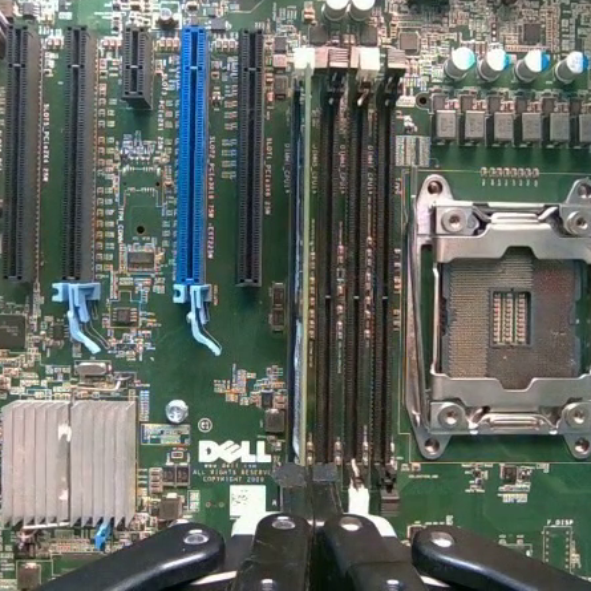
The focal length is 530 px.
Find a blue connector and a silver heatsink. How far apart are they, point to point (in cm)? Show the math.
Blue connector: at (75, 295), depth ≈ 17.6 cm
Silver heatsink: at (68, 454), depth ≈ 18.3 cm
Difference across the image ≈ 5.6 cm
Depth difference = 18.3 - 17.6 = 0.7 cm
Distance = √(difference across the image² + depth difference²) = √(5.6² + 0.7²) = 5.6 cm
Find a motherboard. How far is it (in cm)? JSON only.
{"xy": [217, 219], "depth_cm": 19.1}
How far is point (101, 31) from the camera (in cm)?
19.0
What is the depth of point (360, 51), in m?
0.175
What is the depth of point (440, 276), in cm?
18.8
